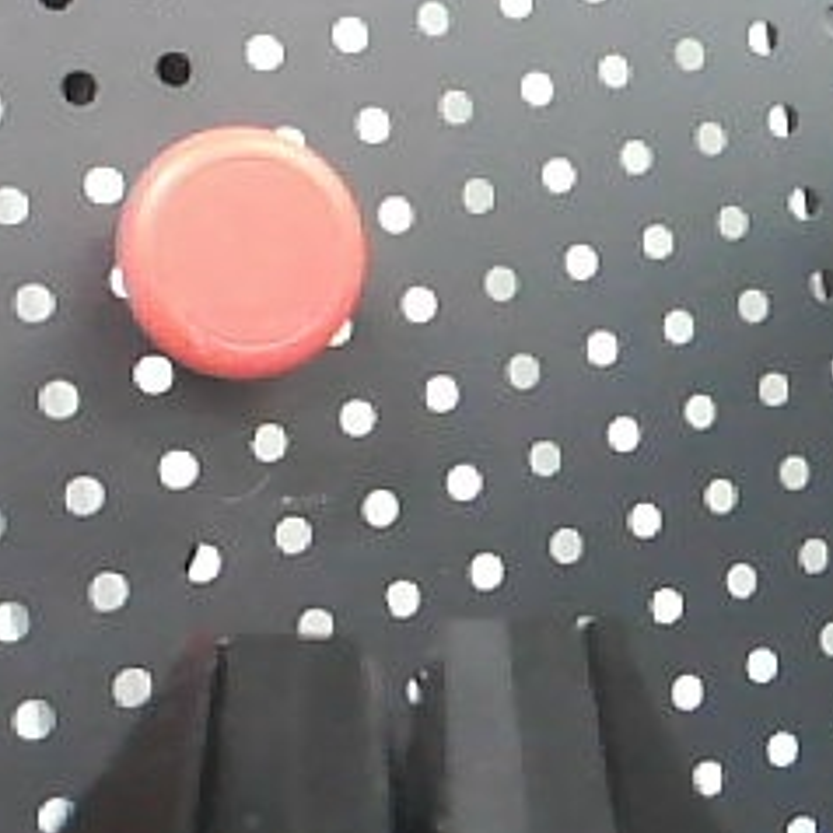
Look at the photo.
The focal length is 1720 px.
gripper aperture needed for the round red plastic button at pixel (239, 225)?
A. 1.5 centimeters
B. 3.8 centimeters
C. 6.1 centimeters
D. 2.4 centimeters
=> B
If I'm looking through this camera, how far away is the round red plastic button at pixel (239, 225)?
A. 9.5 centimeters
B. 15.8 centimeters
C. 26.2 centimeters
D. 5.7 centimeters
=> C
